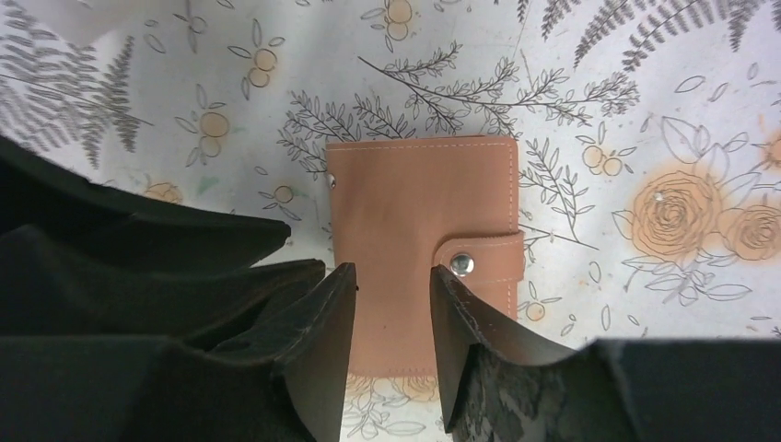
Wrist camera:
quick check: the card holder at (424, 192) left or right of the tool tip right
How far must the end effector move forward until its tips are level with the card holder? 3.4 cm
